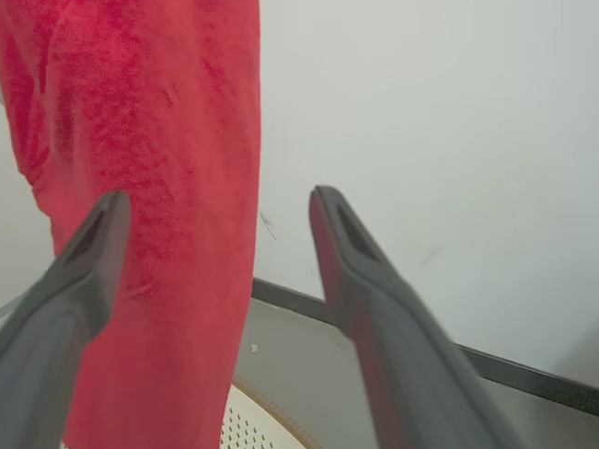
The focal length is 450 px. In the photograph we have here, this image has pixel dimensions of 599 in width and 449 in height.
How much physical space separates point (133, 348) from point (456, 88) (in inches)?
19.64

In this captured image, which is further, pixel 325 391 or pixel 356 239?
pixel 325 391

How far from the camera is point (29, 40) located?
105 millimetres

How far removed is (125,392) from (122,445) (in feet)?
0.083

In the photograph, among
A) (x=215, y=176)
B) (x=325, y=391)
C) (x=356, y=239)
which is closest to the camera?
(x=356, y=239)

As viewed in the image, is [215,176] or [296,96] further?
[296,96]

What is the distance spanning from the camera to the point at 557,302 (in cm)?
61.8

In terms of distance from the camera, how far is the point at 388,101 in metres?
0.575

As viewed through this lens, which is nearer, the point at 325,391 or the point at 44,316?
the point at 44,316

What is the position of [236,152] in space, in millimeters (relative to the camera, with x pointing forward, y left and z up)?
(132, 18, 21)

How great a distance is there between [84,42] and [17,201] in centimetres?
65.7

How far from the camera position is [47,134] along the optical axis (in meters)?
0.120

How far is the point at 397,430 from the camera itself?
0.067 m

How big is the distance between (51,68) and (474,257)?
1.961ft

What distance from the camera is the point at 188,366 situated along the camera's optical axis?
0.145m

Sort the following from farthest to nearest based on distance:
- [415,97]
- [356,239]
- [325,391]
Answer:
[325,391], [415,97], [356,239]

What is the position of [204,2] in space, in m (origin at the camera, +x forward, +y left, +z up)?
(0.115, 0.024, 0.059)

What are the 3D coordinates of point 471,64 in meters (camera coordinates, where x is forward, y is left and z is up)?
(0.526, -0.183, 0.173)

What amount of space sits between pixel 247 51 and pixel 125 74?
36 mm

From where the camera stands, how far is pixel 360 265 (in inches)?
3.40

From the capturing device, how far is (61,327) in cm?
6.8

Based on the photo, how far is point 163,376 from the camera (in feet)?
0.471

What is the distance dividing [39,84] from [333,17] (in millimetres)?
498
